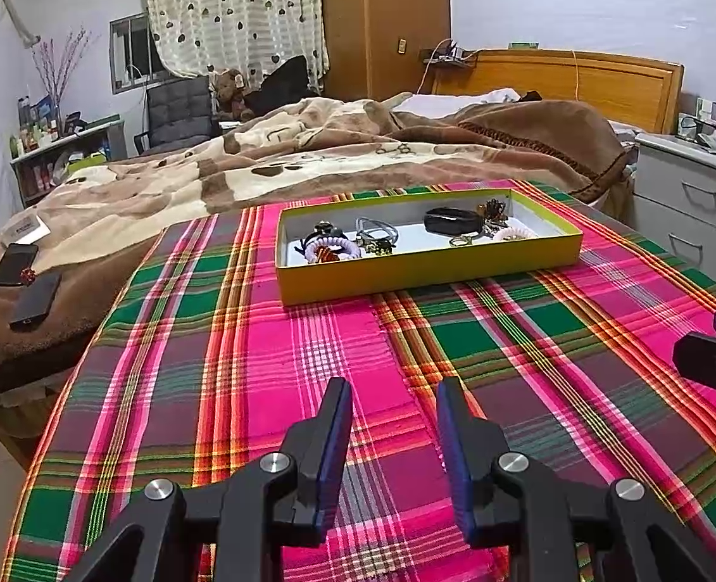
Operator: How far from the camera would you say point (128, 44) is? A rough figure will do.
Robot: Depth: 77 inches.
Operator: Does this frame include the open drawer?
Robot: No
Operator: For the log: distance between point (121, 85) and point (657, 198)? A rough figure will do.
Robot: Somewhere around 119 inches.
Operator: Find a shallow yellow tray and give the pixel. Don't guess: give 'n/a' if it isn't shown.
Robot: (428, 269)
